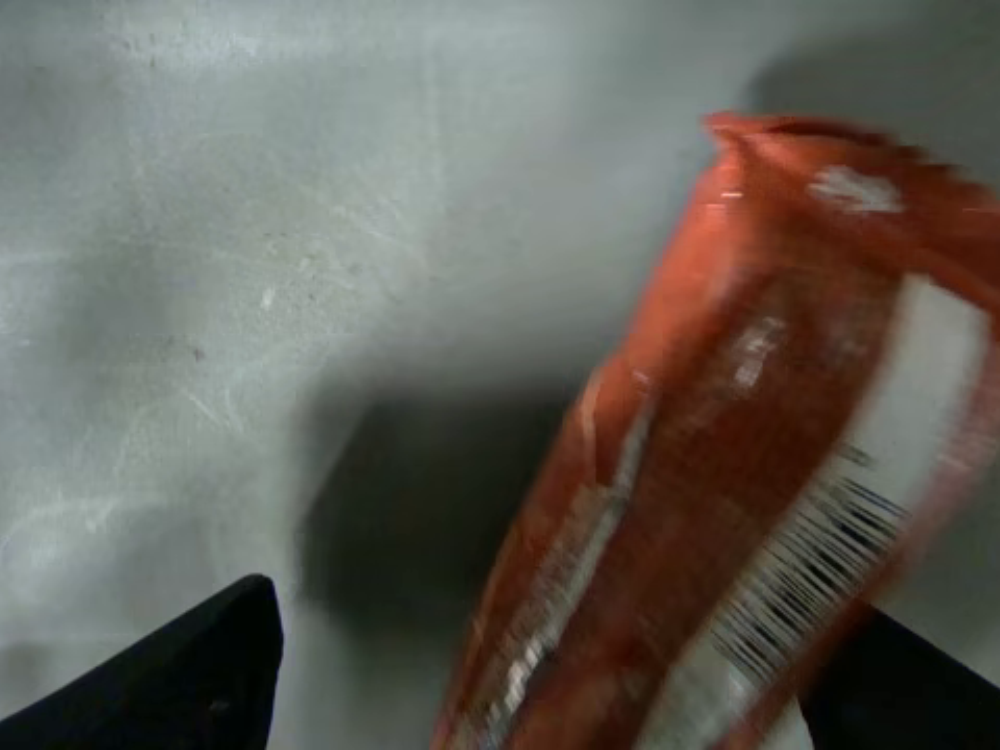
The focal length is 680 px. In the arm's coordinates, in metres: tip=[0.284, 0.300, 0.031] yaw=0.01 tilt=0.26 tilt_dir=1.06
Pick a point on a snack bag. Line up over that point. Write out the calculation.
Snack bag: pixel (869, 321)
Where the gripper would land: (526, 615)
Error right in the picture ≈ 0.036 m
Error up in the picture ≈ 0.044 m
Picture right, in the arm's axes = (cos(yaw), sin(yaw)) = (cos(0.01), sin(0.01)) = (1.000, 0.010)
Picture up, in the arm's axes = (-sin(yaw), cos(yaw)) = (-0.010, 1.000)
Move = error right × picture right + error up × picture up = 0.036 × (1.000, 0.010) + 0.044 × (-0.010, 1.000) = (0.036, 0.044) m
New position = tip + move = (0.284, 0.300) + (0.036, 0.044) = (0.320, 0.344) m
Distance to move = √(0.036² + 0.044²) = 0.057 m
Lined up before the move (within 0.02 m)? 0.057 ≥ 0.02, so no
